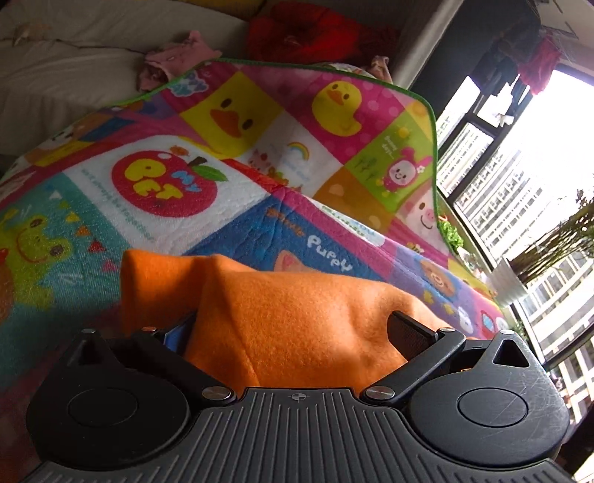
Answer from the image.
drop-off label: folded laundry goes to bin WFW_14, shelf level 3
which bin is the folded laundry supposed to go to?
bin WFW_14
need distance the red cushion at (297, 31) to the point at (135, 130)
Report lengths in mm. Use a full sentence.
The distance of the red cushion at (297, 31) from the point at (135, 130) is about 815 mm.
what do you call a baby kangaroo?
a joey
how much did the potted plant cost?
can't tell from the photo
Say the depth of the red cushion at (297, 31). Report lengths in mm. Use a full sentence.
Seen from the camera, the red cushion at (297, 31) lies at a depth of 823 mm.
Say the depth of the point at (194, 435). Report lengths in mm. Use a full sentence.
The point at (194, 435) is at a depth of 45 mm.
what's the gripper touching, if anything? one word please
cloth
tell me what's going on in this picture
a black gripper is at an orange cloth in front of a colorful cartoon-patterned mat, with a pale sofa behind and a window showing tall buildings on the right.
